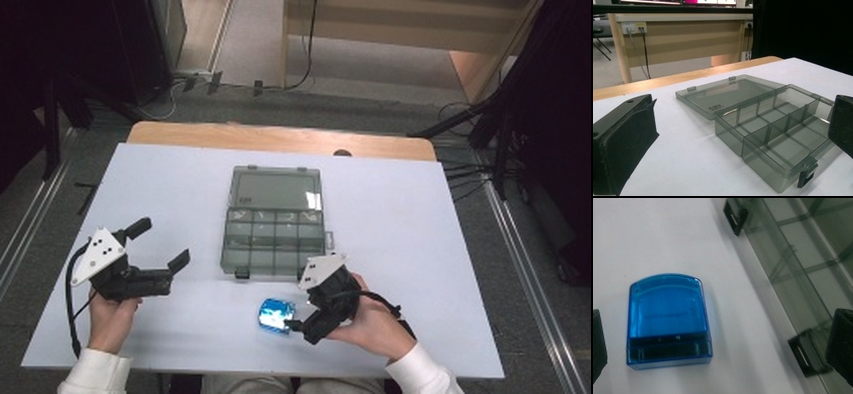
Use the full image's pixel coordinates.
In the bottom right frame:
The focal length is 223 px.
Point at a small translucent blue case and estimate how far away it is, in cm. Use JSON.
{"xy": [668, 319], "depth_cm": 14.1}
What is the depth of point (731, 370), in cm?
14.5
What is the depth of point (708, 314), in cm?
15.7
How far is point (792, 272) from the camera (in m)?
0.132
